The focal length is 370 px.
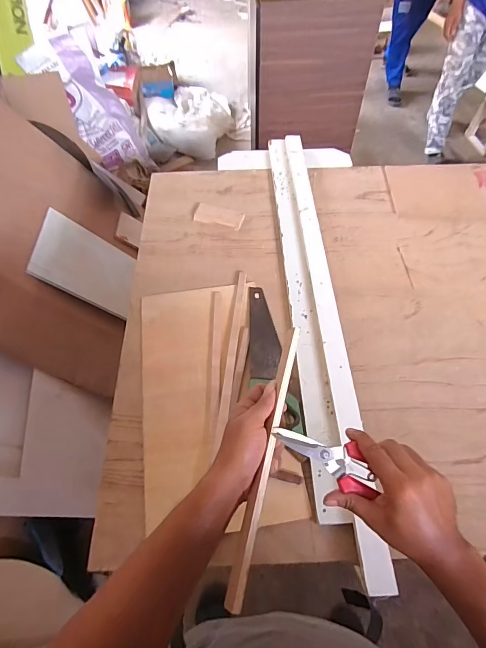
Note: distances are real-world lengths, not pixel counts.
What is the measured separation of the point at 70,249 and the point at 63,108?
2.966 feet

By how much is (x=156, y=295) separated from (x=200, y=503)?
70.1cm

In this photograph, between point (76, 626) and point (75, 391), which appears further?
point (75, 391)

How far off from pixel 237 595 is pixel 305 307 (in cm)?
69.4

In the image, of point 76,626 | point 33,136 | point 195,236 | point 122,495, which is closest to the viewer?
point 76,626

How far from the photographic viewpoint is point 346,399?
0.82 m

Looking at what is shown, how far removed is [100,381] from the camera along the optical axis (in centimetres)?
148.5

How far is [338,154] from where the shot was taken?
1.33 m

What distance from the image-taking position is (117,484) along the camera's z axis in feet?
2.52

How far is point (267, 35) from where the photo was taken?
4.561 feet

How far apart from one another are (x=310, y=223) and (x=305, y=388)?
0.51 metres

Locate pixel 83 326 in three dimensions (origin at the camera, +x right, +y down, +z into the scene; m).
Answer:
(-0.629, 0.008, 1.481)

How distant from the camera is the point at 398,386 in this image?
0.86 m

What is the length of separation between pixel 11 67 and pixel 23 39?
137mm

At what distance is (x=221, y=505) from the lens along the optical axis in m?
0.40

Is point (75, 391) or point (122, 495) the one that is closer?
point (122, 495)

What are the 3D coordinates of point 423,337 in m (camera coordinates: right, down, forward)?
(0.455, 0.034, 0.946)

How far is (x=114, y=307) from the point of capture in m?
1.58

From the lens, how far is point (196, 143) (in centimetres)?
230.0

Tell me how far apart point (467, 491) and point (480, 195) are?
0.93 m

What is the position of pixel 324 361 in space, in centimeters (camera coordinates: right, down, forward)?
(19.1, 8.8, 88.1)

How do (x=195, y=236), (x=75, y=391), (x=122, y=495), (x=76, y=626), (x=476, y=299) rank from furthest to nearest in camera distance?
1. (x=75, y=391)
2. (x=195, y=236)
3. (x=476, y=299)
4. (x=122, y=495)
5. (x=76, y=626)

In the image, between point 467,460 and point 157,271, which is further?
point 157,271
